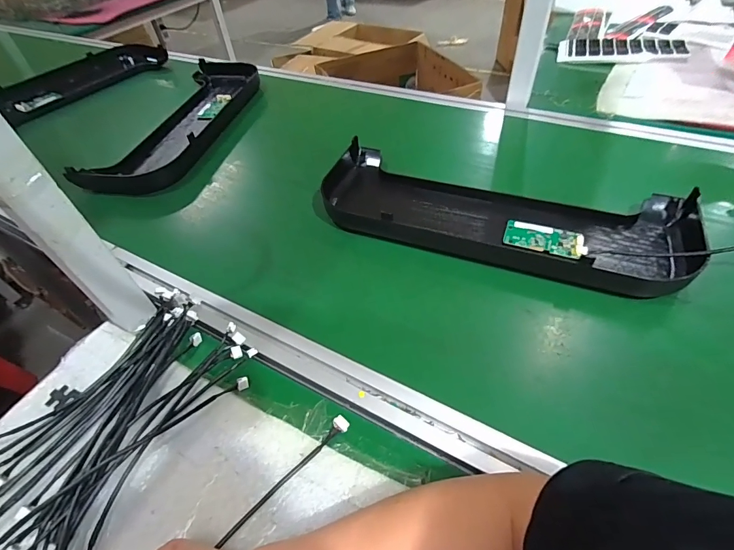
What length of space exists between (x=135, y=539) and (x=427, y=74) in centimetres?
194.3

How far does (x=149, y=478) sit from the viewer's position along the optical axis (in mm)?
341

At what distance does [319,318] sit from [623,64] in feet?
2.990

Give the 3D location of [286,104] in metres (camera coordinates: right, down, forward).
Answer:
(-0.183, -0.386, 0.854)

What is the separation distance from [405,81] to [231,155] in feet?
4.677

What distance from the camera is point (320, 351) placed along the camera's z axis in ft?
1.407

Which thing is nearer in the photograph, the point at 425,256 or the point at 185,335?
the point at 185,335

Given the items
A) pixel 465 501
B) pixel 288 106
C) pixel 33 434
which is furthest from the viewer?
pixel 288 106

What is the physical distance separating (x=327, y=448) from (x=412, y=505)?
106 mm

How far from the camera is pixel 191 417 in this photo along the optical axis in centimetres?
37.8

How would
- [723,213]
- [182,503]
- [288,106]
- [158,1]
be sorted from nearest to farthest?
[182,503], [723,213], [288,106], [158,1]

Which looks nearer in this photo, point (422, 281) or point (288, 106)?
point (422, 281)

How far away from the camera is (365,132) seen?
84.4cm

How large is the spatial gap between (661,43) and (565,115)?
1.233ft

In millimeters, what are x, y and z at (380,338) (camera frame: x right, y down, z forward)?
(16, 76, 461)

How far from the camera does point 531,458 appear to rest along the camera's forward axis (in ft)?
1.098

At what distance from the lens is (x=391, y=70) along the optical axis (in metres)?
1.834

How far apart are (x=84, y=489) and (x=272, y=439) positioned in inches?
6.45

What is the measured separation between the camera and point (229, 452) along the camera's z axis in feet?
1.156

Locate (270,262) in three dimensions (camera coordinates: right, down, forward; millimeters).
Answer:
(-135, -17, 528)

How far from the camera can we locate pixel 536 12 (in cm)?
65.7

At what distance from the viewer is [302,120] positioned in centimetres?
83.0

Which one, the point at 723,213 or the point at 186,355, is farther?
the point at 723,213
